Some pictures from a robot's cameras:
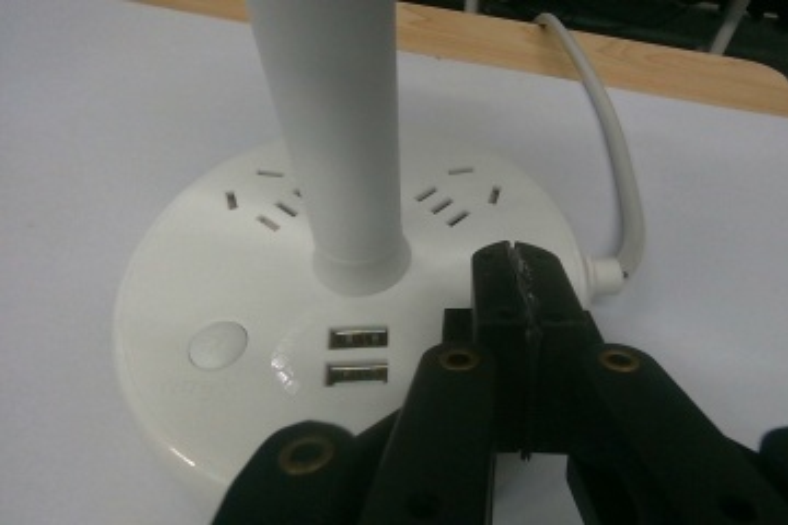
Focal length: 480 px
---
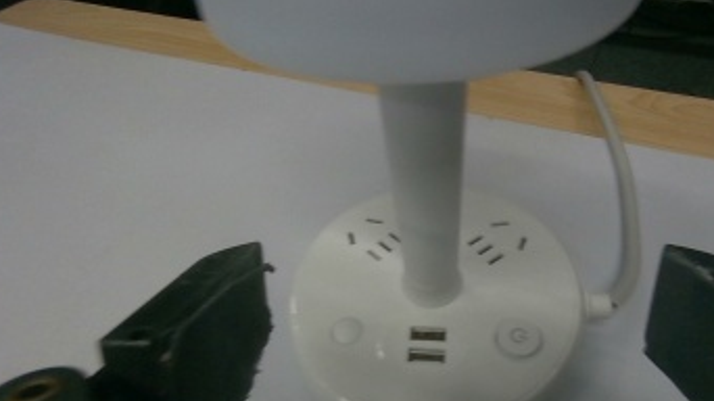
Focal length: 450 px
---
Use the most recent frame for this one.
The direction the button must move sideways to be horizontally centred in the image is left.
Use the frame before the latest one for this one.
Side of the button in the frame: left.
